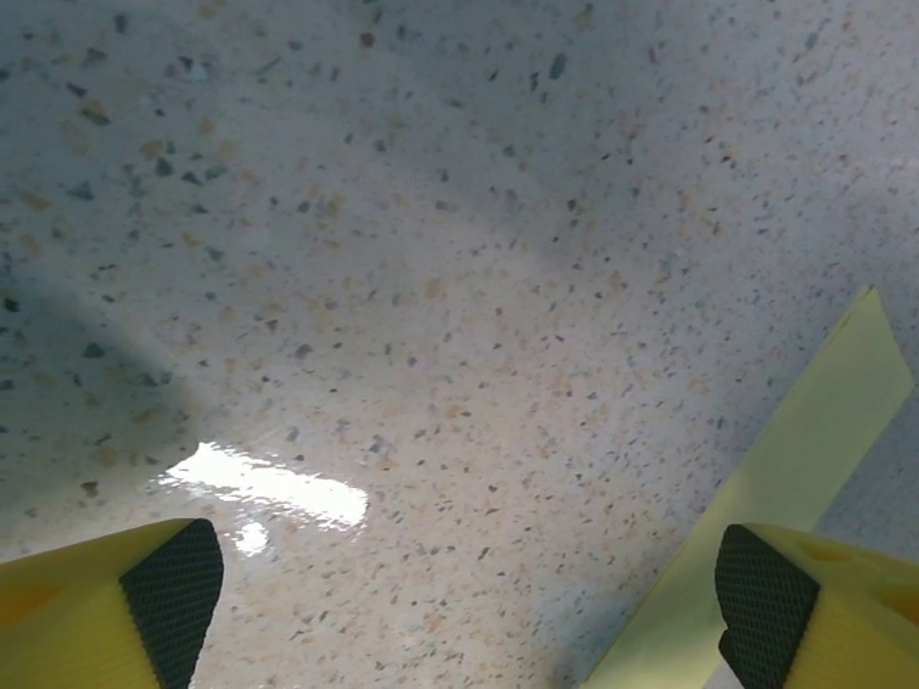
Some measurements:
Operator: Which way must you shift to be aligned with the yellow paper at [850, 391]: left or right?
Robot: right
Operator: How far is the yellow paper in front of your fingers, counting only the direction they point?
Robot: 13.7 centimetres
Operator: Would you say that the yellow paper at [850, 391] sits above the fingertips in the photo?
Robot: yes
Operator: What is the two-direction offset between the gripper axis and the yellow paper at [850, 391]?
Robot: 16.4 centimetres right and 5.3 centimetres down
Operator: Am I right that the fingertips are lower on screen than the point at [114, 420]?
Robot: yes
